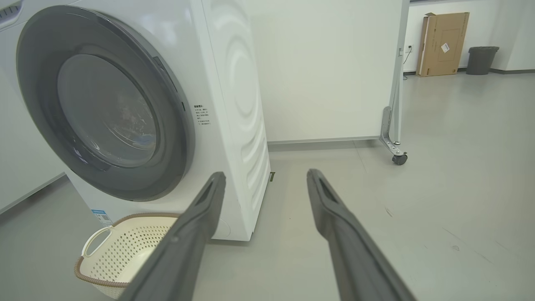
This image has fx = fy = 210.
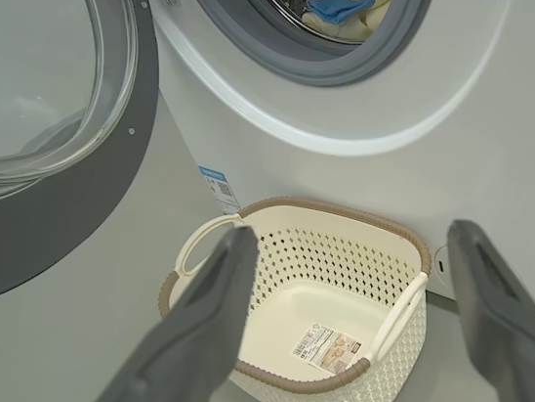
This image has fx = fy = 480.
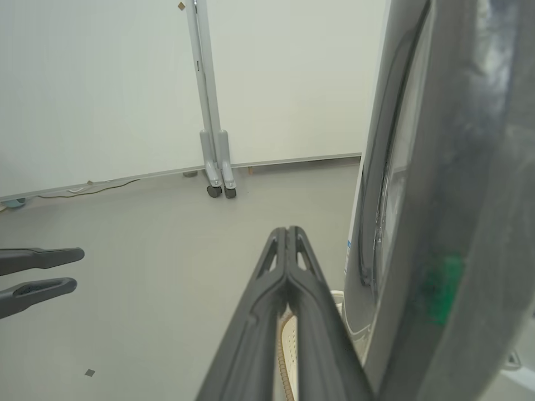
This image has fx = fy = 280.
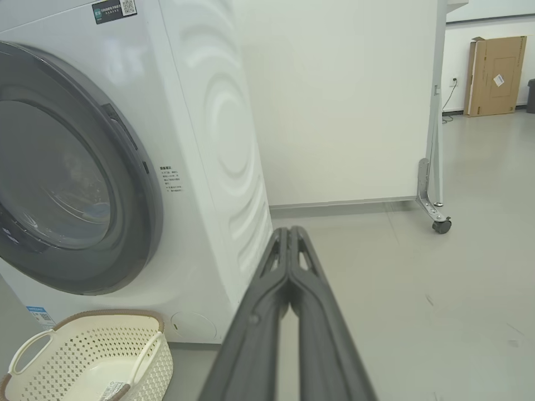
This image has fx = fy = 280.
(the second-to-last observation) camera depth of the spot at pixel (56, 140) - 42.0 inches
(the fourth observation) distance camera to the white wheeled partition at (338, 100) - 37.9 inches
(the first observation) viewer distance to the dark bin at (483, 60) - 96.4 inches
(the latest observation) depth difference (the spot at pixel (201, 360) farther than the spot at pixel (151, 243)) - 5.9 inches
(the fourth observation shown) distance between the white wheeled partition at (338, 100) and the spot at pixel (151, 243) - 30.8 inches
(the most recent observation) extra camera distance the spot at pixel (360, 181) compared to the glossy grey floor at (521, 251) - 12.4 inches
